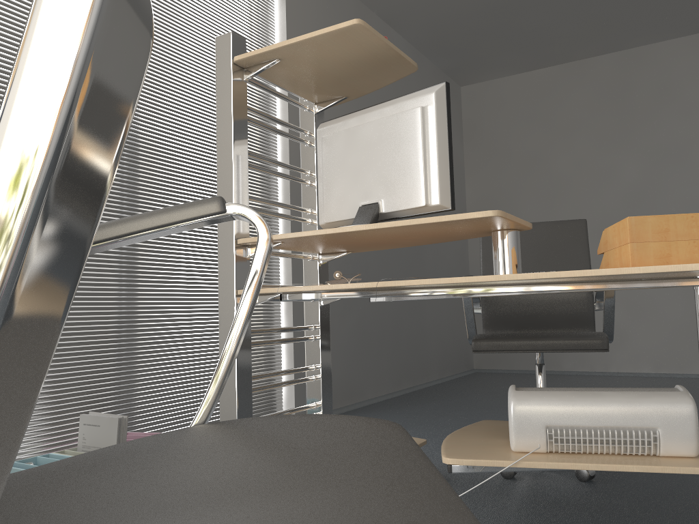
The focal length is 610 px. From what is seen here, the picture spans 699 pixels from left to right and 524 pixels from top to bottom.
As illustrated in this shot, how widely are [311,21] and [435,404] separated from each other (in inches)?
106

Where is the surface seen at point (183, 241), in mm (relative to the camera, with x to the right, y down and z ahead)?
(-811, -98, 2953)

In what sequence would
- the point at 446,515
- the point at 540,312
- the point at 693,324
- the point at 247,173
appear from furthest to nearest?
the point at 693,324, the point at 540,312, the point at 247,173, the point at 446,515

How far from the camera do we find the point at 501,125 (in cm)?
617

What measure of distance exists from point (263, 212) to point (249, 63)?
1.60 feet

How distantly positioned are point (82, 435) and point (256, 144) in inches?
75.1

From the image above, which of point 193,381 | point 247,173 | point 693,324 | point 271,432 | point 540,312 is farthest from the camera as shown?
point 693,324

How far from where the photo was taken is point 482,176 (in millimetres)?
6242

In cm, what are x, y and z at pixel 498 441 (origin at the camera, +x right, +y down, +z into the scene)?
(41, 50, 168)

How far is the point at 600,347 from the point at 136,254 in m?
1.96

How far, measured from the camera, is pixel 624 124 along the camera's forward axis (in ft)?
18.3

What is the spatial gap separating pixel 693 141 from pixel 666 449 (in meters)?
4.69

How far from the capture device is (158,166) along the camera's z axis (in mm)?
2852

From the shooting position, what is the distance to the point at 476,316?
619cm

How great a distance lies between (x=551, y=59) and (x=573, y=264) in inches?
147

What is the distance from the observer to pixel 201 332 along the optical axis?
9.90 ft

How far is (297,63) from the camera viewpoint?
1.95 m

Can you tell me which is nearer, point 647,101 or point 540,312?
point 540,312

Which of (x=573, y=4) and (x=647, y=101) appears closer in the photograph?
(x=573, y=4)

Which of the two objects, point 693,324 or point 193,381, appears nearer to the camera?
point 193,381

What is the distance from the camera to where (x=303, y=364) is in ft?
11.9

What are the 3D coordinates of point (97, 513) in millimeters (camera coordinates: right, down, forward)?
(-149, 149, 359)

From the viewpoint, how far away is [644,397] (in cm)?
147
